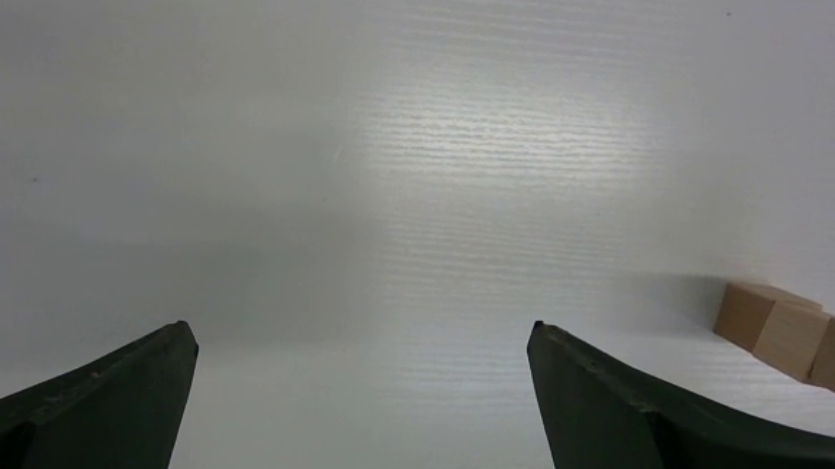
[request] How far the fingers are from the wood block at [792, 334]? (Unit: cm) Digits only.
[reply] 22.1
